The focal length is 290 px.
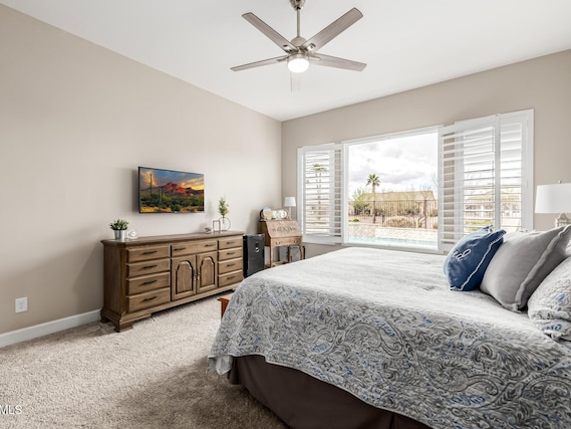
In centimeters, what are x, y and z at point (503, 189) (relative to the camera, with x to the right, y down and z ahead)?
(262, -30, 360)

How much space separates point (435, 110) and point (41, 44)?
15.2ft

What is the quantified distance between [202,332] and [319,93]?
363 cm

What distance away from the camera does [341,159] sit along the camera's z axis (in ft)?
16.4

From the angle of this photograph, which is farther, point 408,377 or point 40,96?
point 40,96

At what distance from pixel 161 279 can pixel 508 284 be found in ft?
9.75

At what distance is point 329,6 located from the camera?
249 cm

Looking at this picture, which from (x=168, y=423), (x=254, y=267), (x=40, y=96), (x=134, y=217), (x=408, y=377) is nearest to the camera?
(x=408, y=377)

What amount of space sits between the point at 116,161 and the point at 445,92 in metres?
4.31

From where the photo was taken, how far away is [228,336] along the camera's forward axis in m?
1.81

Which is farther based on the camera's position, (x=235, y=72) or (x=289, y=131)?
(x=289, y=131)

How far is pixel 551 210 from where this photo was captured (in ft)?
8.45

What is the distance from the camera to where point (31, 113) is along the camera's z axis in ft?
8.39

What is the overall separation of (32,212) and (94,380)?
1.68 meters

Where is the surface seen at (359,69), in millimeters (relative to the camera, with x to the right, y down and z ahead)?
(668, -1312, 2644)

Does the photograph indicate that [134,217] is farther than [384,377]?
Yes

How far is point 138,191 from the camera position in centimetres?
332

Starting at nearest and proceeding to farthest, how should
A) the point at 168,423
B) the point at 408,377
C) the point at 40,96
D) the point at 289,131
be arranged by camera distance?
the point at 408,377 < the point at 168,423 < the point at 40,96 < the point at 289,131

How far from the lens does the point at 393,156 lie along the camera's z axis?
4892 mm

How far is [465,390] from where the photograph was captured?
1.08 meters

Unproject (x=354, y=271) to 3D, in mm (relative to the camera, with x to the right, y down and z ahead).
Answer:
(490, 410, 2079)

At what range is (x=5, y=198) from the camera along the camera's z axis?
2403 mm

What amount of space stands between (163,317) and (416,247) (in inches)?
139
